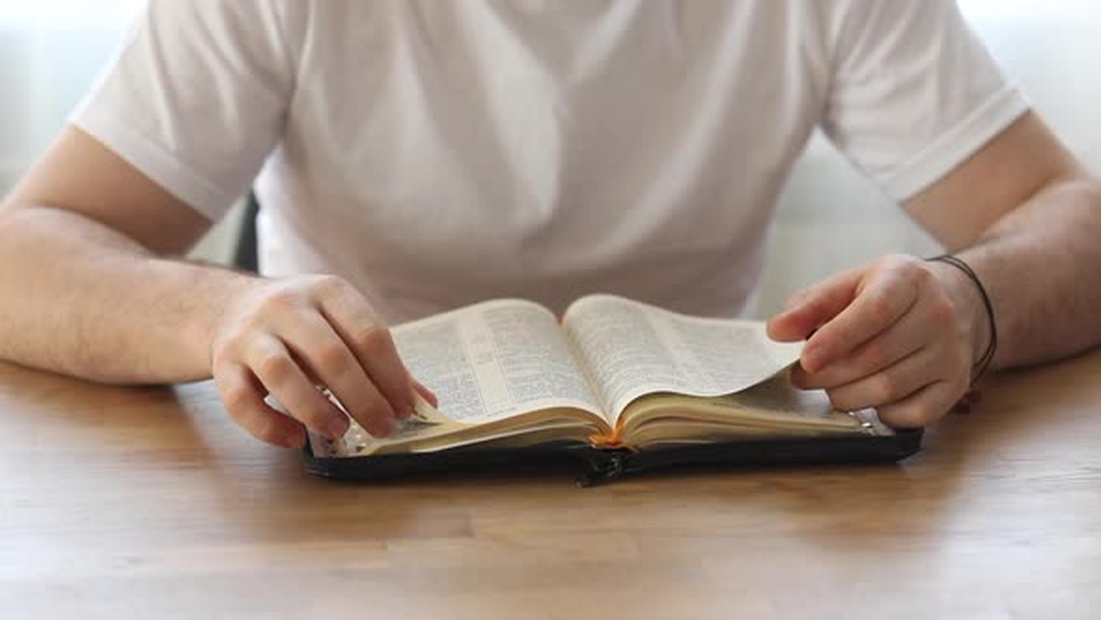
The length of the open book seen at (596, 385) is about 27.0 cm.
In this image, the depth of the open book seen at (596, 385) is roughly 108.2 cm.
